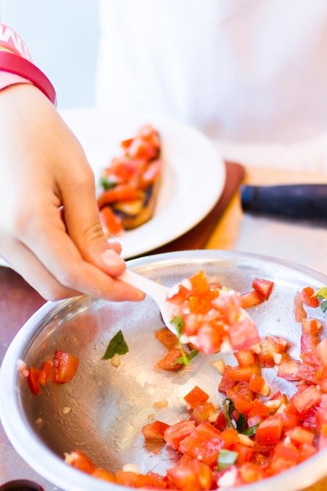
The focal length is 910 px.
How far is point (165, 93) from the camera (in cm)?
95.6
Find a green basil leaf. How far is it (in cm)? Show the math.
Location: (116, 347)
Edges: (105, 359), (123, 336)
Size in pixels = √((123 − 105)² + (359 − 336)²) = 29 px
True size ≈ 2.1 cm
Depth = focal length × true size ÷ size in pixels = 910 × 2.1 ÷ 29 = 65.9 cm
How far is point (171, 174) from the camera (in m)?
0.91
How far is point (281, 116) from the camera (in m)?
0.90
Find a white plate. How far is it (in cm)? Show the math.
Location: (179, 172)
Edges: (74, 109), (204, 216)
Size in pixels = √((204 − 74)² + (216 − 109)²) = 168 px
True size ≈ 16.5 cm
Depth = focal length × true size ÷ size in pixels = 910 × 16.5 ÷ 168 = 89.4 cm
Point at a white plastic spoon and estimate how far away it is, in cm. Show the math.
Location: (153, 293)
Edges: (128, 269), (176, 333)
Size in pixels = √((176 − 128)² + (333 − 269)²) = 80 px
True size ≈ 5.2 cm
Depth = focal length × true size ÷ size in pixels = 910 × 5.2 ÷ 80 = 59.1 cm
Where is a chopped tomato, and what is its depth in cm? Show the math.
Location: (202, 444)
Edges: (179, 445), (223, 444)
Size in pixels = √((223 − 179)² + (445 − 444)²) = 44 px
True size ≈ 2.7 cm
Depth = focal length × true size ÷ size in pixels = 910 × 2.7 ÷ 44 = 55.8 cm
